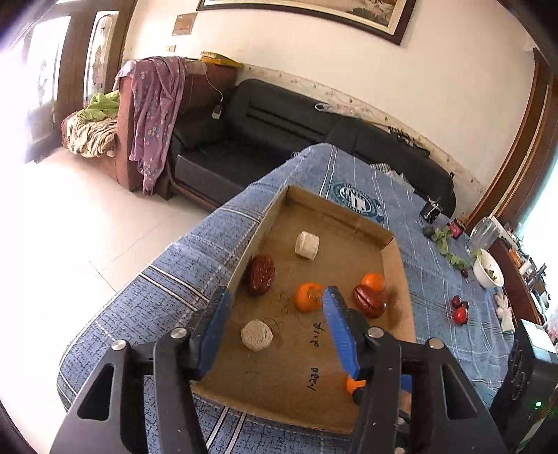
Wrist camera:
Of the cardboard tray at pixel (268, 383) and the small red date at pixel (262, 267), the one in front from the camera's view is the cardboard tray.
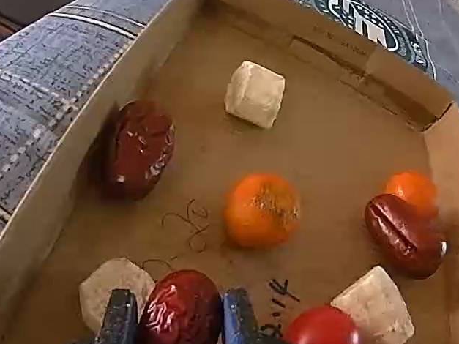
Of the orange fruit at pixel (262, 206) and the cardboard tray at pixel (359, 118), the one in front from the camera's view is the orange fruit.
